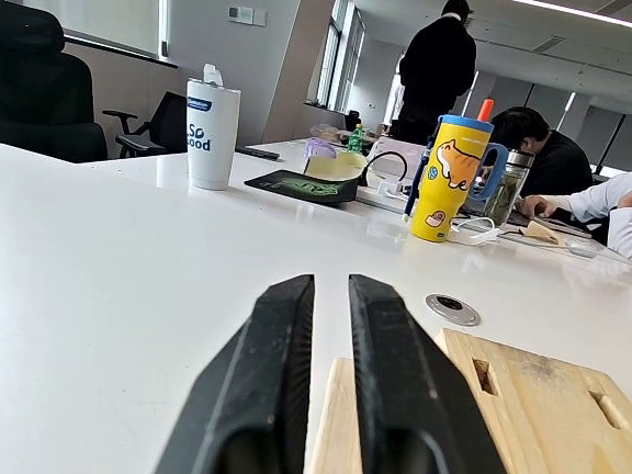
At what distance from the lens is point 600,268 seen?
0.664 m

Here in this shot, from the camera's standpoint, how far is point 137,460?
0.489 ft

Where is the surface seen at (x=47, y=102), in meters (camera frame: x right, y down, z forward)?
(-1.017, -0.507, 1.339)

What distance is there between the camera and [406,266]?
453mm

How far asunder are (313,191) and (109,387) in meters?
0.643

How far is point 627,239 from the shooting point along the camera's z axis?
2.760ft

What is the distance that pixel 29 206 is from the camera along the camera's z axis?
38.4 centimetres

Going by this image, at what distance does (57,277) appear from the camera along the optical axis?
0.270 m

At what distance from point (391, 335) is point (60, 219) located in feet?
1.371

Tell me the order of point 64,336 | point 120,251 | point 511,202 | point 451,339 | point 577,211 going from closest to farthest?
point 64,336, point 451,339, point 120,251, point 511,202, point 577,211

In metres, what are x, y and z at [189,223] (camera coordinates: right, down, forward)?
(-0.163, -0.017, 0.436)

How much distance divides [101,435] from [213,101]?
1.675 feet

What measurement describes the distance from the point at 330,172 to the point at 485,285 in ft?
2.068

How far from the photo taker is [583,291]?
19.72 inches

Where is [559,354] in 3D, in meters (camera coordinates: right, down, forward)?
(0.238, 0.116, 0.310)

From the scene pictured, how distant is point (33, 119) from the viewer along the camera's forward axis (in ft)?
4.249

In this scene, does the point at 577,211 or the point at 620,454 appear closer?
the point at 620,454

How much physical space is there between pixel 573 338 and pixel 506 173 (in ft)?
1.799

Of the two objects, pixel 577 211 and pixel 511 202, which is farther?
pixel 577 211

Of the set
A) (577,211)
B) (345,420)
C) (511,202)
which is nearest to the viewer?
(345,420)

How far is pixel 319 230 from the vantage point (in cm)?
51.7

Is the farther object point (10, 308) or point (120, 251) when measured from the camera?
point (120, 251)

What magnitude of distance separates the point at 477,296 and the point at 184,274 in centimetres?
33.9
